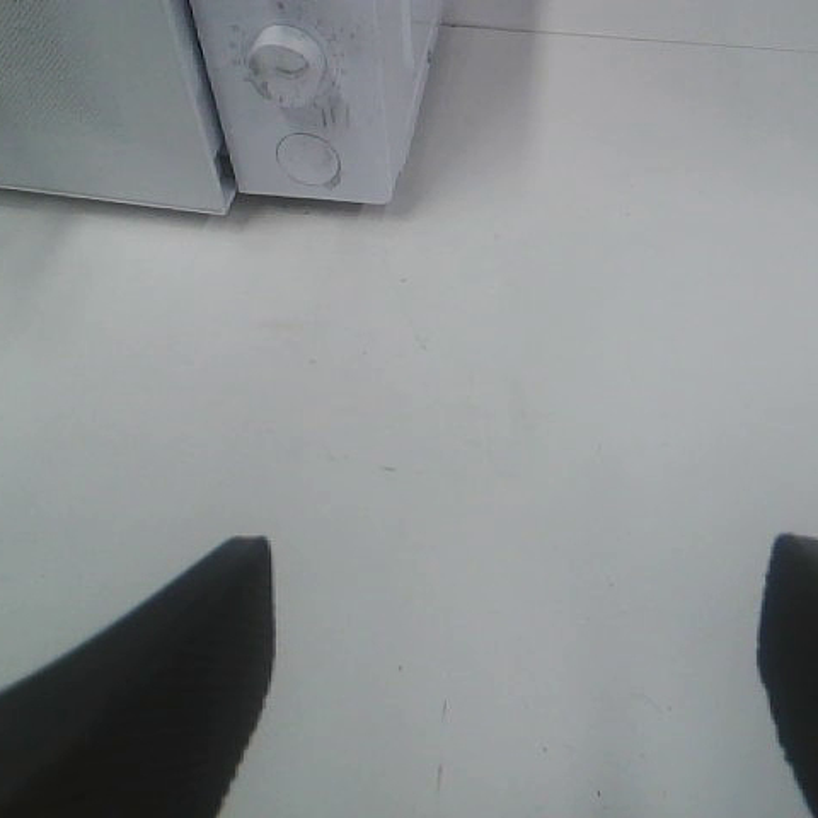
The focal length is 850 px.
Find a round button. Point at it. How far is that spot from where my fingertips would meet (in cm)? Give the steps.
Where the fingertips would meet: at (522, 597), depth ≈ 12.0 cm
Round button: at (307, 157), depth ≈ 49.3 cm
Ahead = object depth - fingertip depth = 49.3 - 12.0 = 37.3 cm
Right of the fingertips ≈ -12.3 cm
Down from the fingertips ≈ -15.8 cm
Straight-line distance = sqrt(ahead^2 + right^2 + down^2) = sqrt(37.3^2 + (-12.3)^2 + (-15.8)^2) = 42.3 cm
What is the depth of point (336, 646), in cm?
36.0
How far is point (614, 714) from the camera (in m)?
0.35
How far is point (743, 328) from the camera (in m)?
0.49
